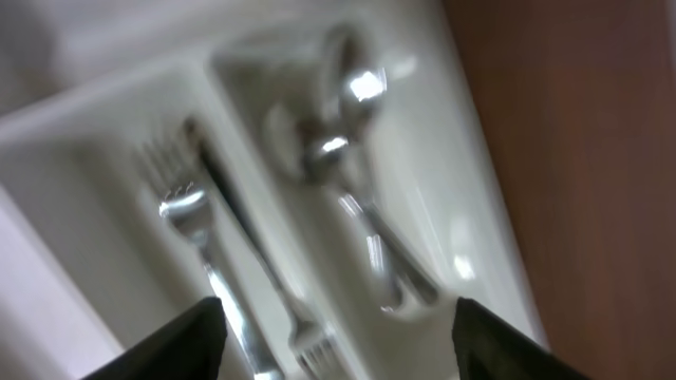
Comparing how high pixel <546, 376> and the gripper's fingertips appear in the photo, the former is lower.
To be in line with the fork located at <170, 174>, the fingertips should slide 3.9 inches to the left.
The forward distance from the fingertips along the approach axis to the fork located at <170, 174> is 4.7 inches.
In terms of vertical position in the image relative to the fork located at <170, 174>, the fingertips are further down.
